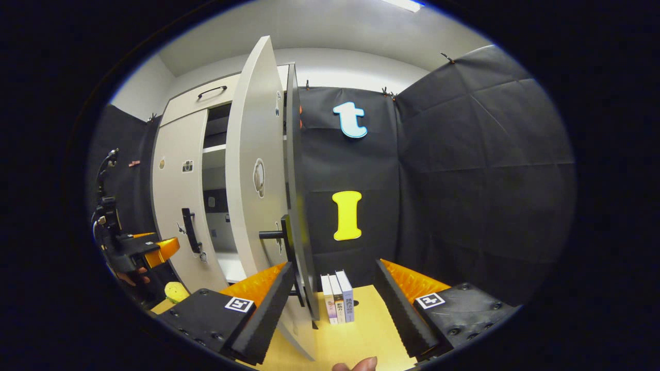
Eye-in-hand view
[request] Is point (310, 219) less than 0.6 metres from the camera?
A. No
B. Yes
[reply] A
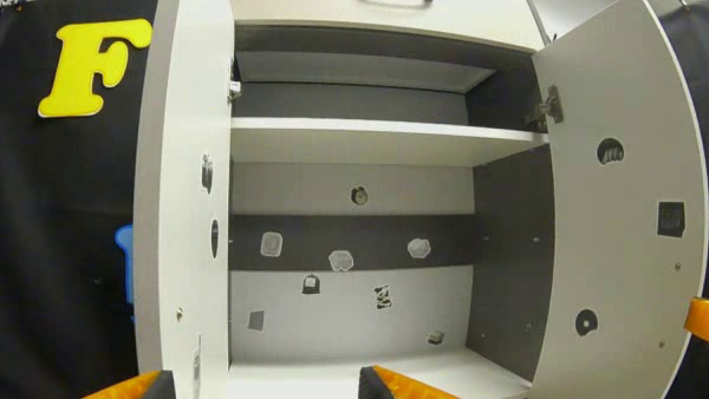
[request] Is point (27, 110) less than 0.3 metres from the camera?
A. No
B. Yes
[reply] A
